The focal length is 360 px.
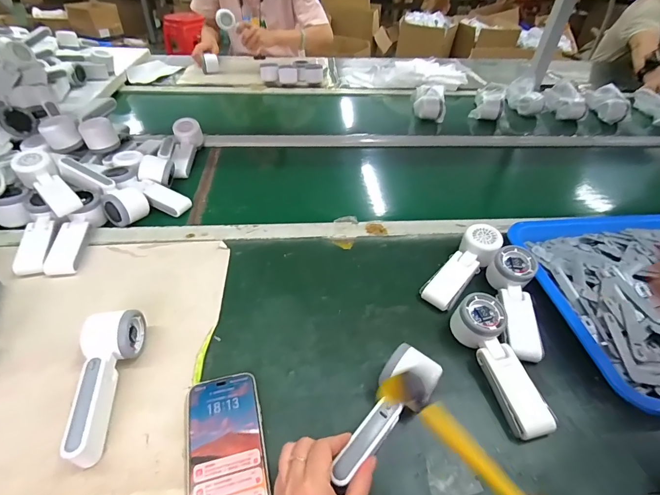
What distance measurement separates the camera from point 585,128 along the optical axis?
111.0cm

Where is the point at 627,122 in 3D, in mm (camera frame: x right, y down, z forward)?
(908, -381, 1090)

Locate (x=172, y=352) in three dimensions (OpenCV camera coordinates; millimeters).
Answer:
(-201, 134, 457)

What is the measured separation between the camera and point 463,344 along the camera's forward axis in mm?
473

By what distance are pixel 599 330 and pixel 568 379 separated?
77 millimetres

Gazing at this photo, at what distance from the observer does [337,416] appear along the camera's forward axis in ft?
1.341

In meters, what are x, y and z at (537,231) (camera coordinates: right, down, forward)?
(0.361, -0.029, 0.623)

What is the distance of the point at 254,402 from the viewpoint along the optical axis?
1.344 ft

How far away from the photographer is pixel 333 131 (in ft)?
5.546

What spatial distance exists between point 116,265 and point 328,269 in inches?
13.24

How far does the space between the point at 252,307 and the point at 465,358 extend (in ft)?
0.976

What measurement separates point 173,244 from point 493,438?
532 mm

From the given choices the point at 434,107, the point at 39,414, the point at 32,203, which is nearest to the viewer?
the point at 39,414

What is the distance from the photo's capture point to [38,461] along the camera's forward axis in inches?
14.58

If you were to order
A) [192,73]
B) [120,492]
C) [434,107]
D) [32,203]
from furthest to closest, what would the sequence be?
[192,73] > [434,107] > [32,203] > [120,492]

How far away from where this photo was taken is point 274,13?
1.393 meters

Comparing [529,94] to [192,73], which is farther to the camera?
[192,73]

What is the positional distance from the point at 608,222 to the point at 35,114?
43.96 inches

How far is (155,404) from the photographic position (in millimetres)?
412

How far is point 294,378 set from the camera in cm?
44.4

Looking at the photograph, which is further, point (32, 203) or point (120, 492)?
point (32, 203)

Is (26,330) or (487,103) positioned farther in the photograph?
(487,103)

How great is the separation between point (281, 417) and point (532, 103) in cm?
110.9
